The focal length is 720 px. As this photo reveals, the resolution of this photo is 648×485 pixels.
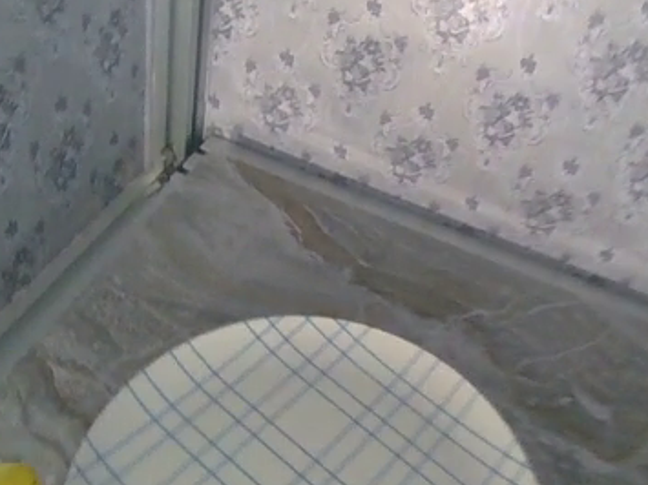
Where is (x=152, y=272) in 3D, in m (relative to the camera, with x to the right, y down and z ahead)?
(-0.113, 0.020, 0.488)

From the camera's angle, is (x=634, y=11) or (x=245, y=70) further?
(x=245, y=70)

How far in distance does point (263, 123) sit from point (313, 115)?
47 mm

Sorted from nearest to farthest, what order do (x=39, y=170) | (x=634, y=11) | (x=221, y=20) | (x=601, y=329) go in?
(x=634, y=11) < (x=39, y=170) < (x=601, y=329) < (x=221, y=20)

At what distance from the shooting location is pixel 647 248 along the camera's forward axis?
539 mm

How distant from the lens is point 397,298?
19.99 inches

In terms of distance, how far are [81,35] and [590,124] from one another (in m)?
0.35

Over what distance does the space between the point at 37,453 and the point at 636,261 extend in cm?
44.0

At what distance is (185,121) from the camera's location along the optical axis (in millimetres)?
606

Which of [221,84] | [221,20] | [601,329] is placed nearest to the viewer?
[601,329]

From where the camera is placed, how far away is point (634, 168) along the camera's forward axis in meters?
0.50

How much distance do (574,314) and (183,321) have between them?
282mm

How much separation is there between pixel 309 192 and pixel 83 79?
183 millimetres

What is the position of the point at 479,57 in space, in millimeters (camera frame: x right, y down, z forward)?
(110, -131, 498)

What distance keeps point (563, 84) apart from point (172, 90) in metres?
0.31

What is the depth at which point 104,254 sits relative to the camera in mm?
497

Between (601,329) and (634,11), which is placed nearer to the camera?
(634,11)

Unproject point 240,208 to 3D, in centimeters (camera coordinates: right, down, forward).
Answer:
(-6.2, -2.5, 54.6)

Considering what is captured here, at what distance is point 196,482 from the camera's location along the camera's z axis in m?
0.39

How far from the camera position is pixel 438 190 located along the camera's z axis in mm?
580

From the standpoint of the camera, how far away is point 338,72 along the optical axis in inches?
21.58

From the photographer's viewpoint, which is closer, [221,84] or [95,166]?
[95,166]

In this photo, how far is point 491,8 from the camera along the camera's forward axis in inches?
18.63
